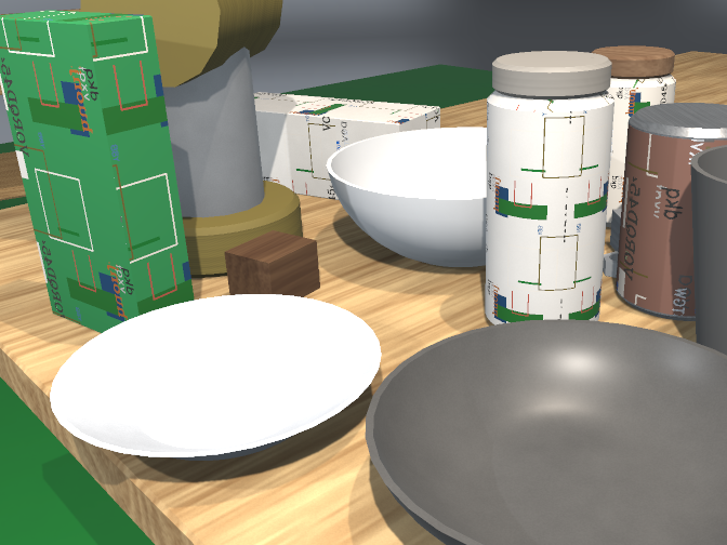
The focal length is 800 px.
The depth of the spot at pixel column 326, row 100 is 28.3 inches.
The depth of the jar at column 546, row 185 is 15.4 inches.
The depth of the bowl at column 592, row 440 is 13.4 inches.
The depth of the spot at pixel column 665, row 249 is 16.9 inches.
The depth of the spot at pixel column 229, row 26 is 19.2 inches.
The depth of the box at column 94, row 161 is 16.3 inches.
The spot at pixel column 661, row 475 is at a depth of 12.4 inches.
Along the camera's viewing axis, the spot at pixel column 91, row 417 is 14.2 inches out.
